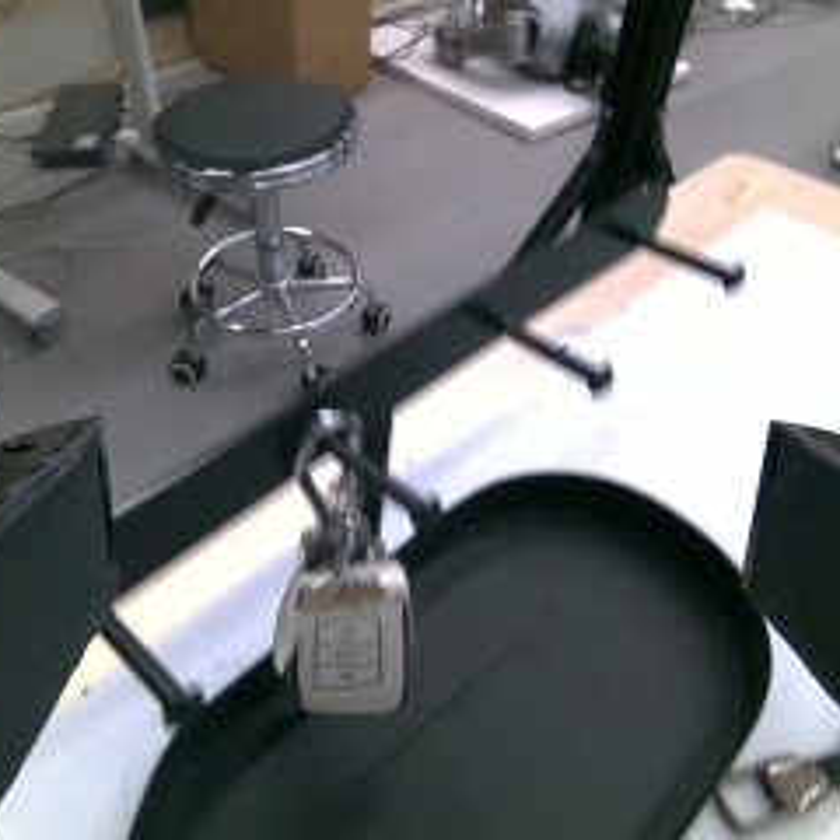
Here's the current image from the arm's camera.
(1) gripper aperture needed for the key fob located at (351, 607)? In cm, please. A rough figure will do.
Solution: Approx. 4cm.
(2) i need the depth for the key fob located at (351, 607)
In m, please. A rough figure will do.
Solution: Approx. 0.23m.
